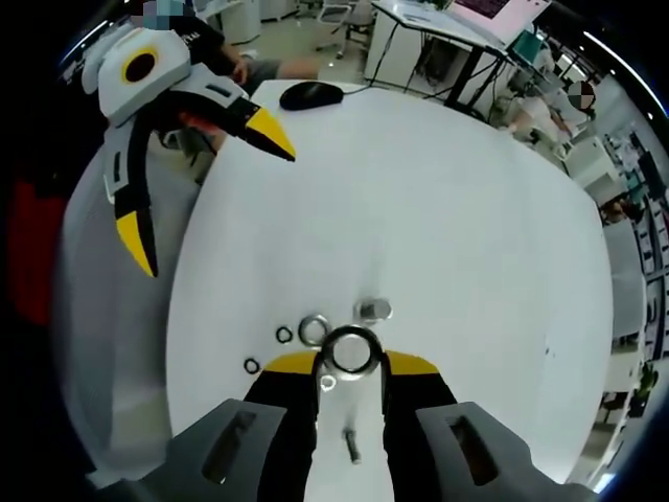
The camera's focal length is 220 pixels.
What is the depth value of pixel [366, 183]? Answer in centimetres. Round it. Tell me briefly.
Roughly 28 cm.

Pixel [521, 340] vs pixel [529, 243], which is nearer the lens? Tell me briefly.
Pixel [521, 340] is closer to the camera.

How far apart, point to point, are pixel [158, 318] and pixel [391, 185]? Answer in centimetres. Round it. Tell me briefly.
Close to 36 cm.

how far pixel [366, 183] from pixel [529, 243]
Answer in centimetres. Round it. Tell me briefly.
About 31 cm, straight-line.

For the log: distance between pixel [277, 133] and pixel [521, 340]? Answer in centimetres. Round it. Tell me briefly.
approx 41 cm

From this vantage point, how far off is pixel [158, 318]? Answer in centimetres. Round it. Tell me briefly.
Close to 21 cm.

